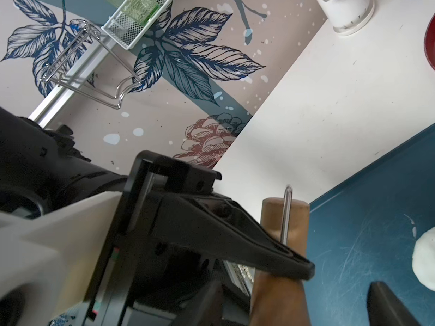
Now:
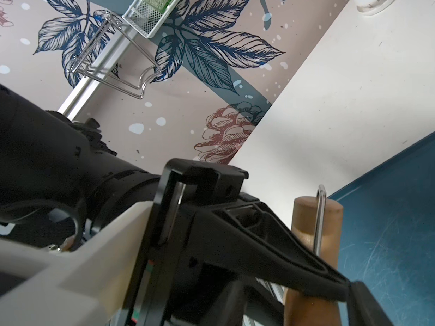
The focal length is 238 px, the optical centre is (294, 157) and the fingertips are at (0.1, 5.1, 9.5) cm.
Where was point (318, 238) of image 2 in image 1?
[285, 230]
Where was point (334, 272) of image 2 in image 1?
[298, 256]
